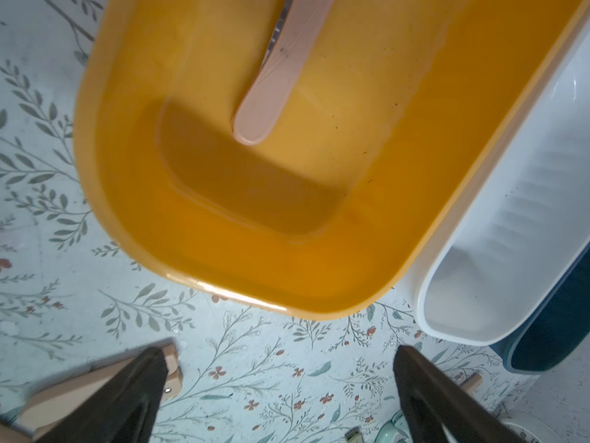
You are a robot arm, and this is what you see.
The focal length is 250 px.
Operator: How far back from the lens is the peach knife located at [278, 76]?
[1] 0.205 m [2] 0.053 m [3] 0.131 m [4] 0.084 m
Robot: 3
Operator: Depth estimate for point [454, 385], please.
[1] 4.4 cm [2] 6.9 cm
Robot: 2
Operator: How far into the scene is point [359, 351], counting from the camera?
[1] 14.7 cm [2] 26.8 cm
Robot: 2
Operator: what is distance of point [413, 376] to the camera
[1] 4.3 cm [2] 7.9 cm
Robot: 2
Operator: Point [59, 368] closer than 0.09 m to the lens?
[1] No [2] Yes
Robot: 1
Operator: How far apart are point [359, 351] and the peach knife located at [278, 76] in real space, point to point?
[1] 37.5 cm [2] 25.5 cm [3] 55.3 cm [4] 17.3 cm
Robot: 2
